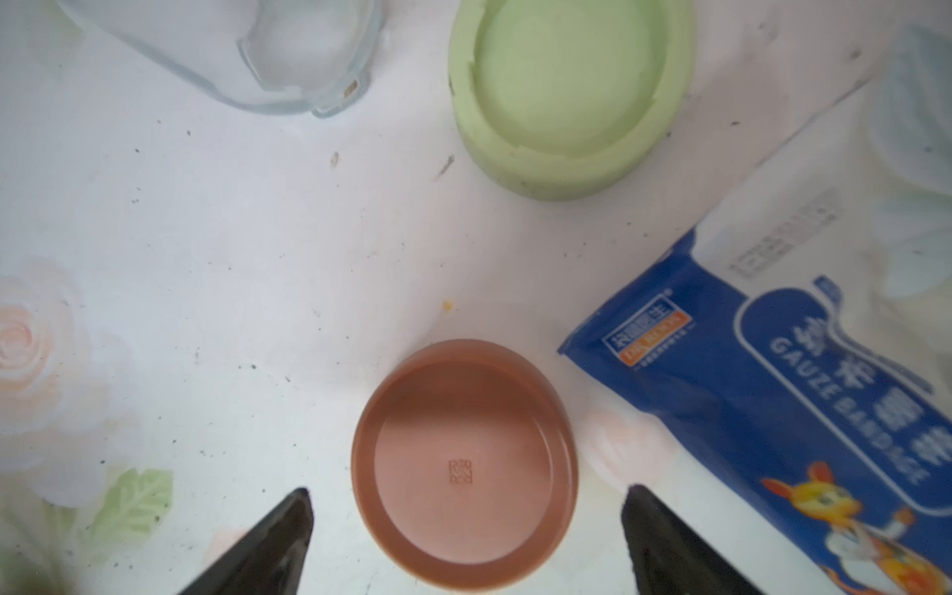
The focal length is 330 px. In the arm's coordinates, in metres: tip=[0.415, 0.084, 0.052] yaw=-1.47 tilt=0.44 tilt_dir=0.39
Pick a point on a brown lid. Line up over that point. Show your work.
Brown lid: at (463, 453)
Spot straight below the gripper: (478, 461)
Gap right in the picture ≈ -0.005 m
Gap up in the picture ≈ 0.002 m
Picture right, in the arm's axes = (cos(yaw), sin(yaw)) = (cos(-1.47), sin(-1.47)) = (0.101, -0.995)
Picture up, in the arm's axes = (-sin(yaw), cos(yaw)) = (0.995, 0.101)
Move = gap right × picture right + gap up × picture up = -0.005 × (0.101, -0.995) + 0.002 × (0.995, 0.101) = (0.001, 0.005) m
Goal = tip + move = (0.415, 0.084) + (0.001, 0.005) = (0.416, 0.089) m
Distance to move = √(0.001² + 0.005²) = 0.005 m
Lined up before moving (within 0.02 m)? 0.005 < 0.02, so yes
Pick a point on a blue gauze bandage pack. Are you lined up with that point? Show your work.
Blue gauze bandage pack: at (772, 386)
Spot straight below the gripper: (478, 461)
Gap right in the picture ≈ 0.084 m
Gap up in the picture ≈ 0.032 m
Picture right, in the arm's axes = (cos(yaw), sin(yaw)) = (cos(-1.47), sin(-1.47)) = (0.101, -0.995)
Picture up, in the arm's axes = (-sin(yaw), cos(yaw)) = (0.995, 0.101)
Move = gap right × picture right + gap up × picture up = 0.084 × (0.101, -0.995) + 0.032 × (0.995, 0.101) = (0.040, -0.080) m
Goal = tip + move = (0.415, 0.084) + (0.040, -0.080) = (0.455, 0.004) m
Distance to move = √(0.040² + (-0.080)²) = 0.089 m
Lined up (within 0.02 m)? 0.089 ≥ 0.02, so no
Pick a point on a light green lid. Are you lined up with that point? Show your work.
Light green lid: at (572, 93)
Spot straight below the gripper: (478, 461)
Gap right in the picture ≈ 0.033 m
Gap up in the picture ≈ 0.124 m
Picture right, in the arm's axes = (cos(yaw), sin(yaw)) = (cos(-1.47), sin(-1.47)) = (0.101, -0.995)
Picture up, in the arm's axes = (-sin(yaw), cos(yaw)) = (0.995, 0.101)
Move = gap right × picture right + gap up × picture up = 0.033 × (0.101, -0.995) + 0.124 × (0.995, 0.101) = (0.127, -0.020) m
Goal = tip + move = (0.415, 0.084) + (0.127, -0.020) = (0.542, 0.064) m
Distance to move = √(0.127² + (-0.020)²) = 0.129 m
Lined up (within 0.02 m)? 0.129 ≥ 0.02, so no
